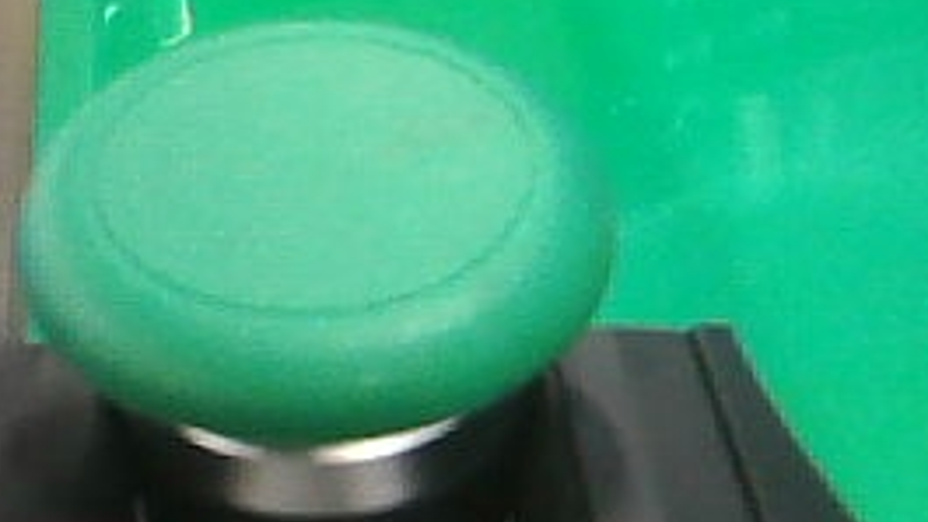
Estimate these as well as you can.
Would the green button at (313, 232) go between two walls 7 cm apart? yep
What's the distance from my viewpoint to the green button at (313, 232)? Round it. 10 cm
